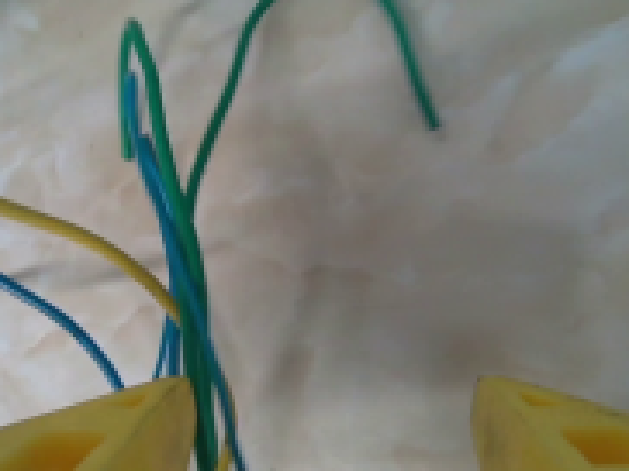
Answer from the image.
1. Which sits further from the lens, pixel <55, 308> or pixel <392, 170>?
Pixel <55, 308>
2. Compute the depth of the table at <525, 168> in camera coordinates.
About 0.109 m
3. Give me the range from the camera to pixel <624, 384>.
About 0.100 m
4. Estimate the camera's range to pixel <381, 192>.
About 0.122 m
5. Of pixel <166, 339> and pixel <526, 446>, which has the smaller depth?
Pixel <526, 446>
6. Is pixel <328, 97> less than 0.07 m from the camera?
Nope
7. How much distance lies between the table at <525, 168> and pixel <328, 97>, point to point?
About 0.054 m
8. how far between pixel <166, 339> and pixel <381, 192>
About 0.079 m
